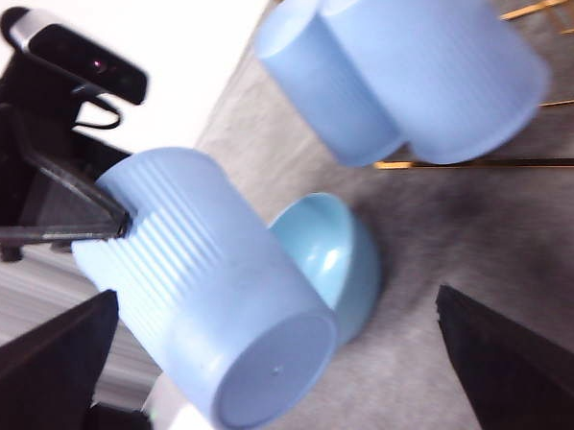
Q1. Where does the bowl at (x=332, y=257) sit, left or right, with respect to the gripper?
A1. right

Q2. In this picture, how far from the camera is the cup? No need to be exact.
A2. 168 mm

Q3. Is the tool tip left of the cup? Reply YES or NO.
A3. NO

